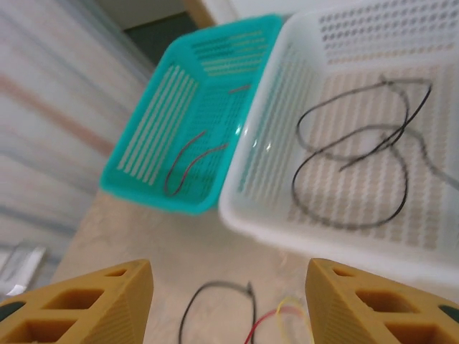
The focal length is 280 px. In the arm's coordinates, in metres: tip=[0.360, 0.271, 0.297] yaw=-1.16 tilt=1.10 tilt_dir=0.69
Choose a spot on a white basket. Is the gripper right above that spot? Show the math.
White basket: at (259, 204)
Where the gripper would land: (358, 324)
Error right in the picture ~ -0.084 m
Error up in the picture ~ 0.139 m
Picture right, in the arm's axes = (cos(yaw), sin(yaw)) = (cos(-1.16), sin(-1.16)) = (0.399, -0.917)
Picture up, in the arm's axes = (-sin(yaw), cos(yaw)) = (0.917, 0.399)
Move = error right * picture right + error up * picture up = -0.084 * (0.399, -0.917) + 0.139 * (0.917, 0.399) = (0.094, 0.132) m
Goal = tip + move = (0.360, 0.271) + (0.094, 0.132) = (0.454, 0.403) m
Length of the move = sqrt(0.094**2 + 0.132**2) = 0.162 m
Lined up (within 0.02 m)? 0.162 >= 0.02, so no
